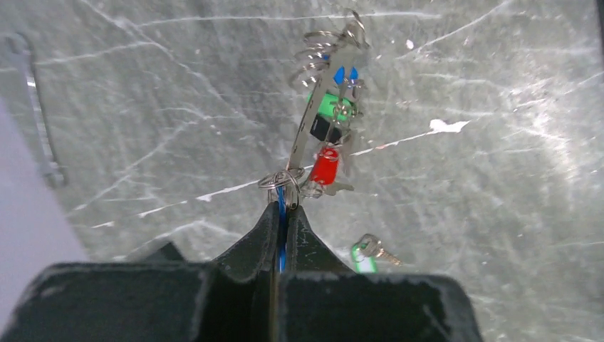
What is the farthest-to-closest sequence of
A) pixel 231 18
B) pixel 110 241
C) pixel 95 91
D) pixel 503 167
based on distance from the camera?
pixel 110 241
pixel 95 91
pixel 231 18
pixel 503 167

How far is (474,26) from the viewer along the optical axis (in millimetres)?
261

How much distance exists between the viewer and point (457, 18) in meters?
0.262

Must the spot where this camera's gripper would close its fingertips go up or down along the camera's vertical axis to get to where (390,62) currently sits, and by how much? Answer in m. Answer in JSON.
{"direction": "up", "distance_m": 0.122}

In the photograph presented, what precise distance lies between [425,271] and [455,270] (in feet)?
0.101

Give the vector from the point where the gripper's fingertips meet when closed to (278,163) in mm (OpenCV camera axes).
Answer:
(-21, -28, 208)

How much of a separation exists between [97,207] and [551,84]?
0.587 metres

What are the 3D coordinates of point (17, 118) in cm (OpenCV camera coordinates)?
(-43.5, -8.3, 46.7)

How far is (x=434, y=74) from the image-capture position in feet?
0.922

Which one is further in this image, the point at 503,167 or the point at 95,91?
the point at 95,91

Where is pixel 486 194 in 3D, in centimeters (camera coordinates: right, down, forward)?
(18.2, 2.1, 29.9)

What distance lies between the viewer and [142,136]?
0.405m

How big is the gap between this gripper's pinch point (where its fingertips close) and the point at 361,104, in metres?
0.193

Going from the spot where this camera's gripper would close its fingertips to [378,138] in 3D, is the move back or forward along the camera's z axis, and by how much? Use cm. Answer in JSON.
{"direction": "forward", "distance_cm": 16.5}

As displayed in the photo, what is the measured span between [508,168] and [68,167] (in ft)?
1.907

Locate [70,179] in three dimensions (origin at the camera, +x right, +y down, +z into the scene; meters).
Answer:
(-0.359, 0.010, 0.473)

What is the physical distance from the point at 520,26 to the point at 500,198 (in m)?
0.154

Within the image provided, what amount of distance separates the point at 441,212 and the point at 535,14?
7.44 inches

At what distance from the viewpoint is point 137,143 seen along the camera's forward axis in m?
0.411

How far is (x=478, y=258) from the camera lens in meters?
0.320

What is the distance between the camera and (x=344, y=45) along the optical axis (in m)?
0.290

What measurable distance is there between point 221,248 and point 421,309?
0.421 m

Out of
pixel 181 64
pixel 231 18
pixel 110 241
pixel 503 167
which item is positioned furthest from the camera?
pixel 110 241

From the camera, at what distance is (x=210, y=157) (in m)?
0.383

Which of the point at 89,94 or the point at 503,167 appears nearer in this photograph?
the point at 503,167

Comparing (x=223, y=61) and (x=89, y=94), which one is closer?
(x=223, y=61)

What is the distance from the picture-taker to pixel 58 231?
1.615 feet
